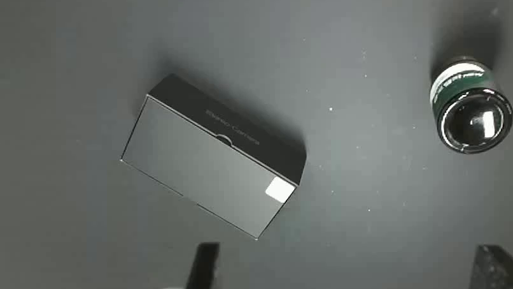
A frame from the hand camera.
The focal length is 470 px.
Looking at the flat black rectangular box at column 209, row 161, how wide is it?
13.1cm.

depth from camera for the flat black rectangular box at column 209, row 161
55.4cm.

